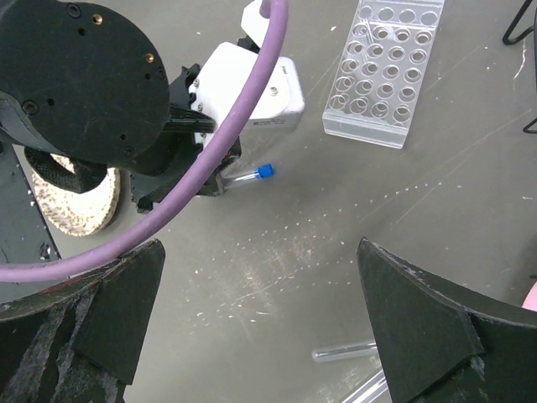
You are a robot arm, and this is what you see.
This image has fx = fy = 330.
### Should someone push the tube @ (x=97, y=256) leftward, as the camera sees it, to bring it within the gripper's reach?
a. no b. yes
a

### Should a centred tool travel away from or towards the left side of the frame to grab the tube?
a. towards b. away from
a

